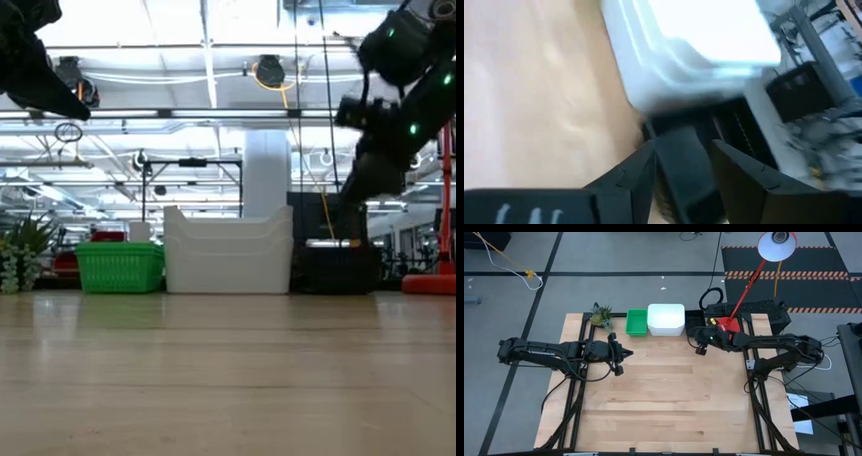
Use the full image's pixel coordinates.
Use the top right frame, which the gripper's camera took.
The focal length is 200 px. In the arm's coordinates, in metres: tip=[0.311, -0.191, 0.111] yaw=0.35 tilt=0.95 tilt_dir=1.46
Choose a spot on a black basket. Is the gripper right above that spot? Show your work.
Black basket: at (681, 152)
Going straight down, the gripper lands at: (613, 176)
Gap right in the image: about 0.071 m
Gap up in the image: about 0.031 m
Image right, in the arm's axes = (cos(yaw), sin(yaw)) = (cos(0.35), sin(0.35)) = (0.939, 0.343)
Image up, in the arm's axes = (-sin(yaw), cos(yaw)) = (-0.343, 0.939)
Move = gap right * image right + gap up * image up = 0.071 * (0.939, 0.343) + 0.031 * (-0.343, 0.939) = (0.056, 0.053) m
Goal = tip + move = (0.311, -0.191) + (0.056, 0.053) = (0.367, -0.138) m
Distance to move = sqrt(0.056^2 + 0.053^2) = 0.077 m
Lined up (within 0.02 m)? 0.077 >= 0.02, so no
